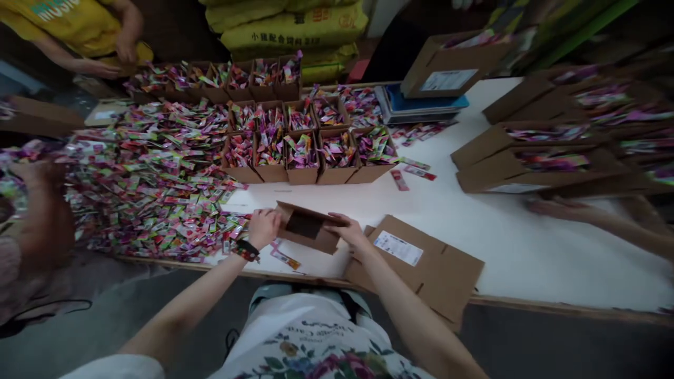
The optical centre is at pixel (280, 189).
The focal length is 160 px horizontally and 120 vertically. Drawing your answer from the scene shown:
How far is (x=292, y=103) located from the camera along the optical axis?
0.653 meters

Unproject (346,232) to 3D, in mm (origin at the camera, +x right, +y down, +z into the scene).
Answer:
(150, 130, 375)

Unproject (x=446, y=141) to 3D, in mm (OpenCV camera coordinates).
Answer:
(711, -272, 703)

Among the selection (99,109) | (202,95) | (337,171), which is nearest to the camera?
(337,171)

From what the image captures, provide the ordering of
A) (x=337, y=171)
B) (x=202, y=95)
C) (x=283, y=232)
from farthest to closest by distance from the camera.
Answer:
(x=202, y=95)
(x=337, y=171)
(x=283, y=232)

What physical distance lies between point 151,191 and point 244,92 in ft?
2.252

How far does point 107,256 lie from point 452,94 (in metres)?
1.548

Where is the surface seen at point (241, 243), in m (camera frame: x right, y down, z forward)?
(-0.090, 0.165, 0.377)

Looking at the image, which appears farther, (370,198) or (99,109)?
(99,109)

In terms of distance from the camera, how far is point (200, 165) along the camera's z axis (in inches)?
29.94

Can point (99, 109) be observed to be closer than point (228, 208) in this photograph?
No

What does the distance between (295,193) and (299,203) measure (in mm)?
57

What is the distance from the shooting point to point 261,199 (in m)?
0.699

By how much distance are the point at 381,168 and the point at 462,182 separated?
387 mm

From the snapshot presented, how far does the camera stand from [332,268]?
1.760ft

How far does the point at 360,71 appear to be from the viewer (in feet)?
3.137

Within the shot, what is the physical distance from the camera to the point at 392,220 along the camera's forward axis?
23.54 inches

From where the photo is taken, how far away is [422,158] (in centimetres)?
68.1

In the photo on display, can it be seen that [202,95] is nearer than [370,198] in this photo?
No

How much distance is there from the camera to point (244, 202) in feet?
2.293

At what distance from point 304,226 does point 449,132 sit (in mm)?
835

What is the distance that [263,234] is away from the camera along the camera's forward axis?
37.3 centimetres

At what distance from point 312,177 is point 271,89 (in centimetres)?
55.9
